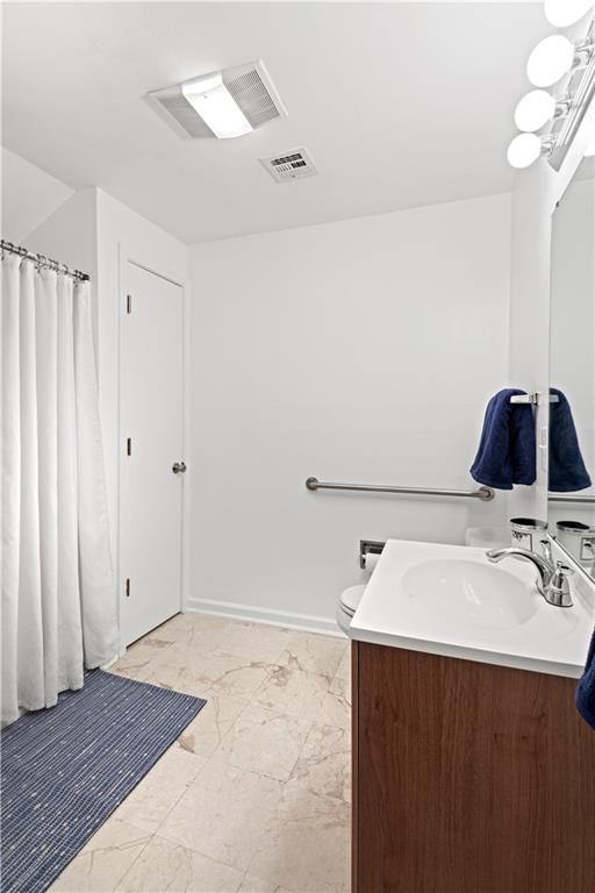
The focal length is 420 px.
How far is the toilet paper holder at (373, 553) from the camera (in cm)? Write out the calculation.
Edges: (364, 540), (364, 570)
Real size ≈ 16.8 cm
Size in pixels = 570 - 540 = 30 px
Distance = focal length * real size / size in pixels = 420 * 16.8 / 30 = 235.2 cm
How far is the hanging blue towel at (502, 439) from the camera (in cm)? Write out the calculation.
Edges: (503, 388), (502, 490)
Real size ≈ 39.7 cm
Size in pixels = sqrt((503 - 502)^2 + (490 - 388)^2) = 102 px
Distance = focal length * real size / size in pixels = 420 * 39.7 / 102 = 163.5 cm
